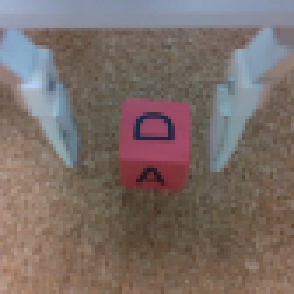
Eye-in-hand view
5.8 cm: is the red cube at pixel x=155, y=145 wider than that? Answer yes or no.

no

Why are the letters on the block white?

They aren't white; they're dark

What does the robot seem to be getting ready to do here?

Pick up a lettered block

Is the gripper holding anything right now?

No, its fingers are open and empty

